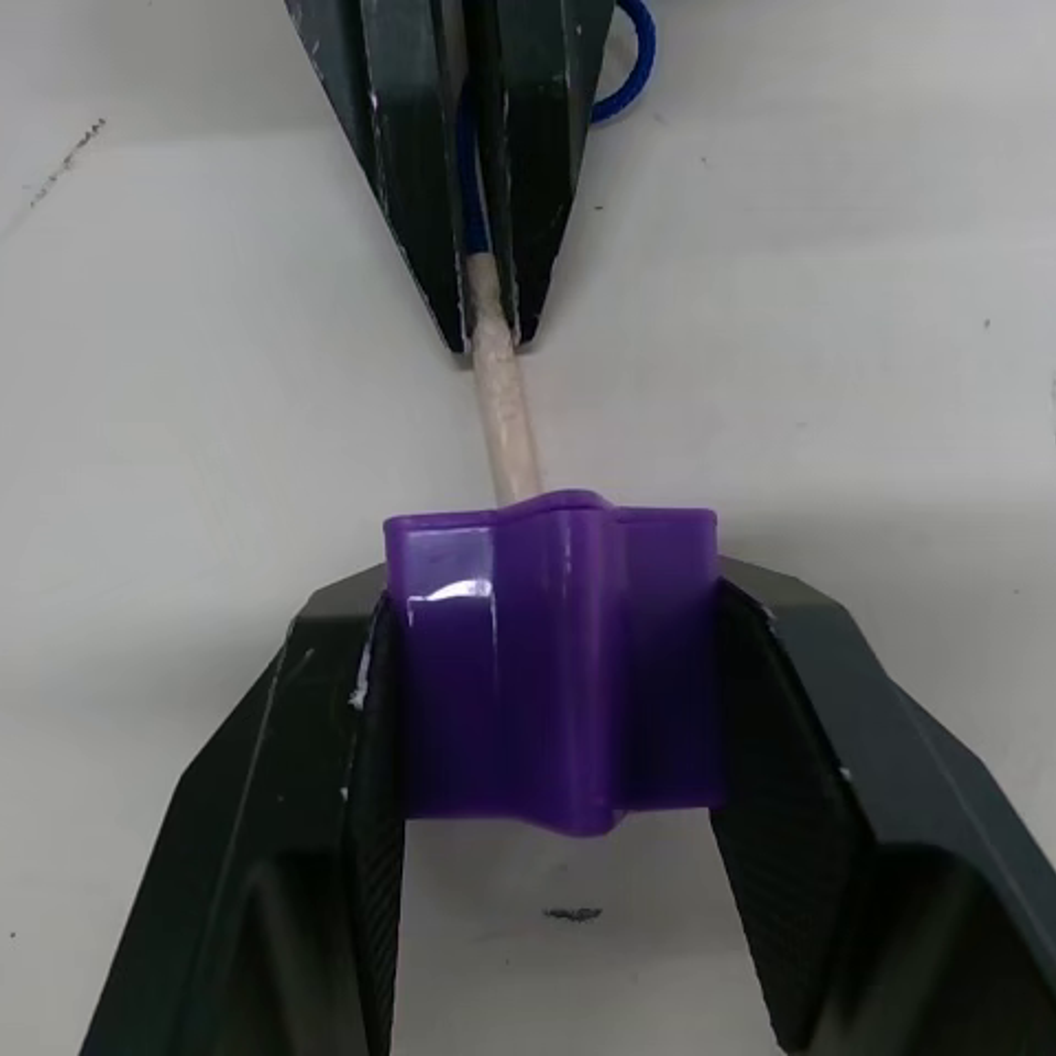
### Estimate the purple star-shaped block's real width, not how big it looks in the image. Tell me briefly.
The estimated width of the purple star-shaped block is 2.9 centimetres.

### Please tell me the depth of the purple star-shaped block as seen from the camera. Tell me briefly.
From the viewpoint of this photo, the purple star-shaped block is 7.5 centimetres away.

